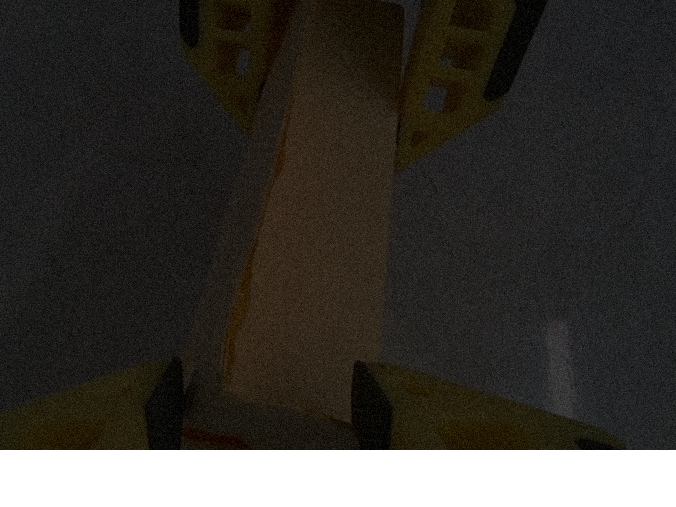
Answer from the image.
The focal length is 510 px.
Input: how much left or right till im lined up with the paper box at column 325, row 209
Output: 0.6 in to the right.
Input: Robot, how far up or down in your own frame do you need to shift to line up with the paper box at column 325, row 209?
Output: 0.6 in up.
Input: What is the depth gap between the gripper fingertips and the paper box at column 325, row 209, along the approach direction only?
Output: Around 1.7 in.
